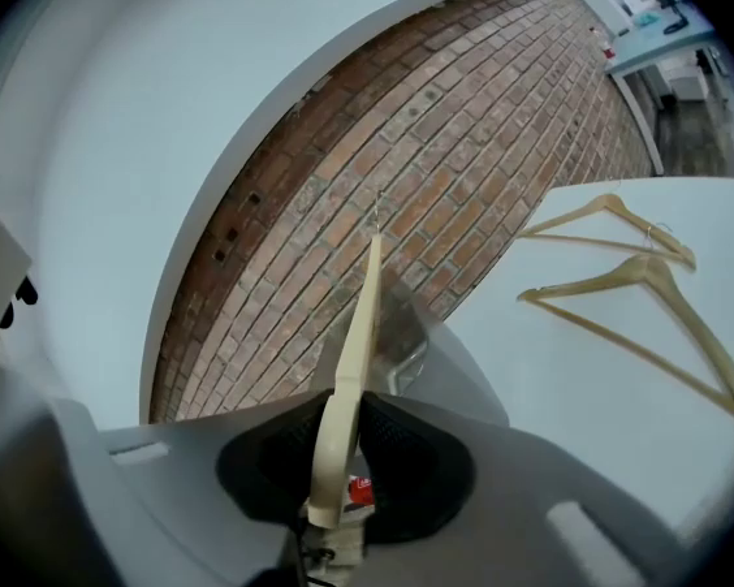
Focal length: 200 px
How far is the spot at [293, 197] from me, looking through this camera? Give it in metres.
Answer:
Depth: 0.465 m.
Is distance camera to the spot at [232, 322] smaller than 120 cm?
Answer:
Yes
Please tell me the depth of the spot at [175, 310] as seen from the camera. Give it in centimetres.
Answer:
Roughly 55.4 cm.
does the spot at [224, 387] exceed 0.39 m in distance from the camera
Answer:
Yes
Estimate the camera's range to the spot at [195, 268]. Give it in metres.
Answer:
0.510 m.
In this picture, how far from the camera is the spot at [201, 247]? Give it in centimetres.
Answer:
Depth: 49.1 cm.
